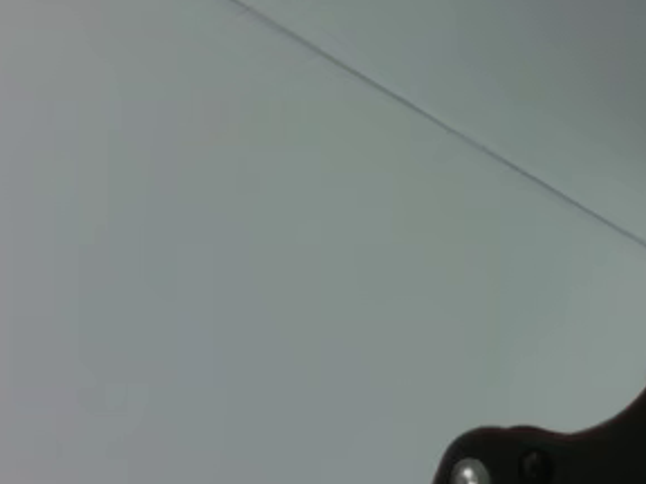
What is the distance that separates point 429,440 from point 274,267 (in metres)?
0.099

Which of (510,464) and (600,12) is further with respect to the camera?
(600,12)

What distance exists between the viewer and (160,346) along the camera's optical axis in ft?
1.789

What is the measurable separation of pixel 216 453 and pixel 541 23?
1.146 ft

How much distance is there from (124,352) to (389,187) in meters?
0.168

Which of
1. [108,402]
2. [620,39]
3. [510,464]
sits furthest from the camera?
[620,39]

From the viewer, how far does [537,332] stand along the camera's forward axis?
0.632 m

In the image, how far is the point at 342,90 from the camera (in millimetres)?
668

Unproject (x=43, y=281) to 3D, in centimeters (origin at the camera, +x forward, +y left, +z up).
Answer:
(54.0, 11.1, -1.6)

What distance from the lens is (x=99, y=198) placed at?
22.56 inches

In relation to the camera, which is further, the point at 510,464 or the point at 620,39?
the point at 620,39

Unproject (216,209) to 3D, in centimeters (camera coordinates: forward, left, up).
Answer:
(59.4, 4.7, 1.4)

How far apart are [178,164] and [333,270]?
0.083 m

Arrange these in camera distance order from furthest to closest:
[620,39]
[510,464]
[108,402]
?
[620,39] → [108,402] → [510,464]

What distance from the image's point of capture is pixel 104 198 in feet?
1.884

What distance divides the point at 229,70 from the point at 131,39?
0.159ft

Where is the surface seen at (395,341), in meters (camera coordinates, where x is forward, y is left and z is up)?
(0.596, -0.032, -0.044)

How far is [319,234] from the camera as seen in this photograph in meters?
0.611

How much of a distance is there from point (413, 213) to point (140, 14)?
160mm

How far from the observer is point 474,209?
0.659 meters

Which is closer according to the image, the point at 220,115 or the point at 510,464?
the point at 510,464

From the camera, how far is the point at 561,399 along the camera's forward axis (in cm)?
61.6

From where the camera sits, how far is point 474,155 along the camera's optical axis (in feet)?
2.230
